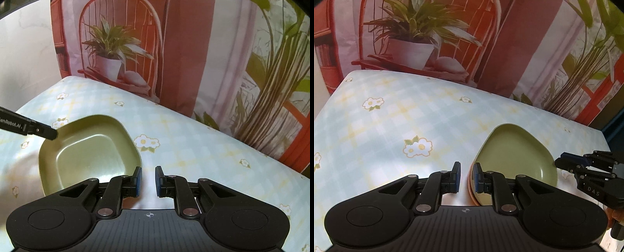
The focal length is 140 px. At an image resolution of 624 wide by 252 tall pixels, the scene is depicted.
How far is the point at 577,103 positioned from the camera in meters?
0.400

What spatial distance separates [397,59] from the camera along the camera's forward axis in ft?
1.211

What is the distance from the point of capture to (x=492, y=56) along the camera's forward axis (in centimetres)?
35.5

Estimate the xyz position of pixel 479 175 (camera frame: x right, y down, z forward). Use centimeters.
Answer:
(1.1, 3.6, 11.2)

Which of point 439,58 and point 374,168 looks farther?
point 439,58

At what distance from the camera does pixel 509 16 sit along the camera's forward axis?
253 millimetres

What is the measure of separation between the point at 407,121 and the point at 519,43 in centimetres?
32.9

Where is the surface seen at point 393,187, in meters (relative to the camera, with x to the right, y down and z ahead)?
(-0.045, 0.035, 0.077)

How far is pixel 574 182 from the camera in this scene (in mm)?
252

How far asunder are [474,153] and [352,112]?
0.253m

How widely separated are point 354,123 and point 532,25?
1.468 feet

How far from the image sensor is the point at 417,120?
0.250m

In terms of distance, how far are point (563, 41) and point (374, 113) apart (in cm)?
48.5

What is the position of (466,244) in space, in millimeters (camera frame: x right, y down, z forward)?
(0, 40, 39)

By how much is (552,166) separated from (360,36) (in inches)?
24.30

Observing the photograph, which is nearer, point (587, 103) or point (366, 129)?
point (366, 129)

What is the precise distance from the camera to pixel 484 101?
0.332m

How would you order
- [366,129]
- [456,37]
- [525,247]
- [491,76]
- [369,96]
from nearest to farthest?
[525,247] → [366,129] → [369,96] → [456,37] → [491,76]

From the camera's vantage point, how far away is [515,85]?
0.417 m

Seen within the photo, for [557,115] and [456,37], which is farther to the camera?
[557,115]

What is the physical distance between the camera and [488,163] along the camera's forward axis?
0.648 feet

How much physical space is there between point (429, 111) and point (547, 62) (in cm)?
35.0

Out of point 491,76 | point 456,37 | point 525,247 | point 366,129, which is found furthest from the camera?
point 491,76
